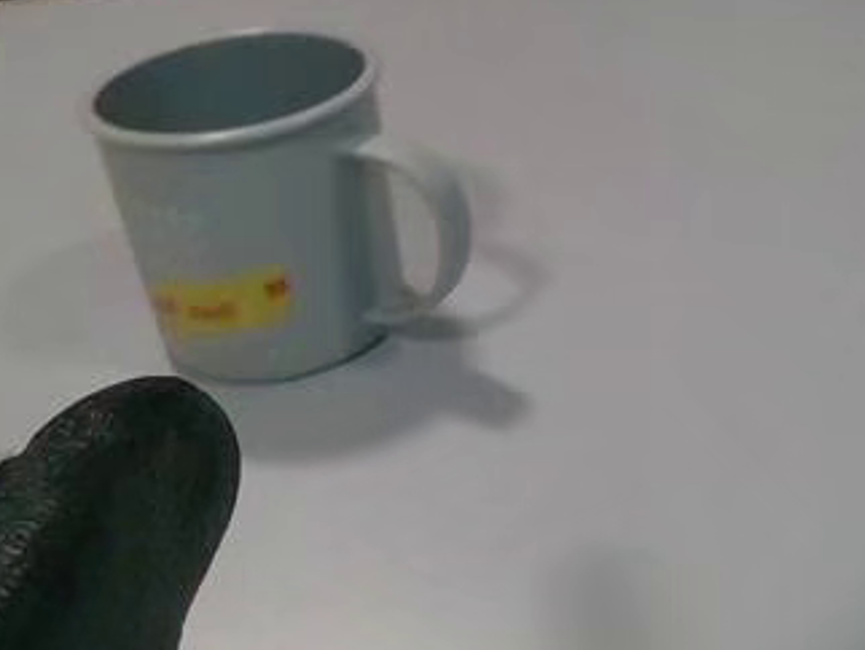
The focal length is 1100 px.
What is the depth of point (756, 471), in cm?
25.9
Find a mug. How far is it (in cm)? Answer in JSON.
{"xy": [251, 200], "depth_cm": 26.8}
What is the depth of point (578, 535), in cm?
24.7
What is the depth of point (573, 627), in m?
0.225
